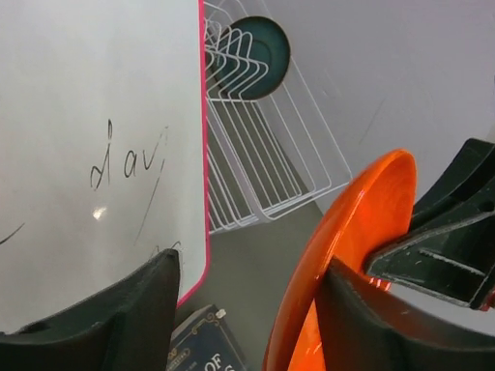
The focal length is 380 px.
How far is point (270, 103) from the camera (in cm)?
76.2
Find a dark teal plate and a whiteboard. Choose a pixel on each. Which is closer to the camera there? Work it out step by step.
Dark teal plate: at (270, 49), depth ≈ 64.2 cm
Whiteboard: at (66, 85), depth ≈ 21.6 cm
Depths: 21.6 < 64.2
Closer: whiteboard
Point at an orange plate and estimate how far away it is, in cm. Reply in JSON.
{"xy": [368, 215], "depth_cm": 19.2}
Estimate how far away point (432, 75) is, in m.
0.636
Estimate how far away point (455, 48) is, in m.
0.606
